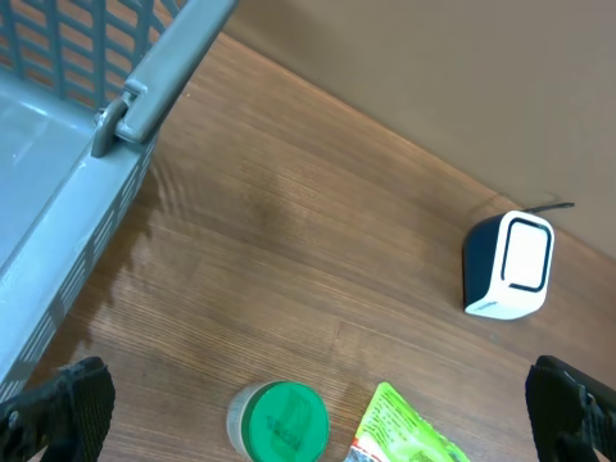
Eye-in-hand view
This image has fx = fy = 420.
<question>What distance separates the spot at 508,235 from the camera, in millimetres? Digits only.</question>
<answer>478</answer>
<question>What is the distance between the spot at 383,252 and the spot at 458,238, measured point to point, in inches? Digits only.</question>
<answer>5.0</answer>
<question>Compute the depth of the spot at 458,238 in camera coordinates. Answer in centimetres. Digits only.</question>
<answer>55.9</answer>
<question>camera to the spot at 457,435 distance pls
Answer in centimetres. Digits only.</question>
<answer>46.1</answer>
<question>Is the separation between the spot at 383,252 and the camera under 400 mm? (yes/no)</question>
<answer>No.</answer>
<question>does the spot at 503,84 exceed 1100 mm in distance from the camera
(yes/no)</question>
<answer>No.</answer>
